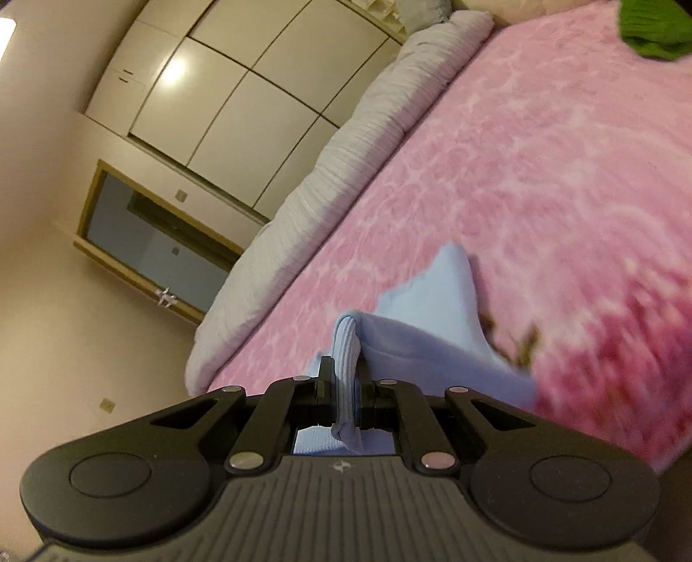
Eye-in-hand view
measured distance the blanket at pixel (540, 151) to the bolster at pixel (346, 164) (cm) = 67.7
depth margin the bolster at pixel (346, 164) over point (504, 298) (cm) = 63.9
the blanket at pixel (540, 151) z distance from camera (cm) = 37.3
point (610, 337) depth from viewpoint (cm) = 18.8
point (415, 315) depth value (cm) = 39.5
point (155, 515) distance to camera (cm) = 3.6
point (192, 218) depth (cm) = 227.1
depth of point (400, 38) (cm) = 168.5
